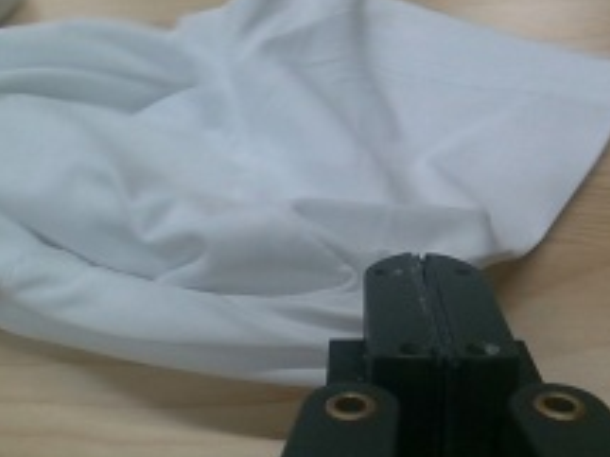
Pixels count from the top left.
> Looking at this photo, what's the depth of the shirt at (165, 140)? Not visible? Then just say 'N/A'.
180 mm.
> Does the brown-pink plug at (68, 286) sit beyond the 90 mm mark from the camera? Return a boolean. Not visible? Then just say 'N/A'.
N/A
> Camera distance of the spot at pixel (265, 353)?
Somewhere near 126 mm.
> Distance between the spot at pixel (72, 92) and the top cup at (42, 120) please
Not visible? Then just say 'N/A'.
N/A
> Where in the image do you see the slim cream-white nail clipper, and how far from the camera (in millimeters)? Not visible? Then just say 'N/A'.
N/A
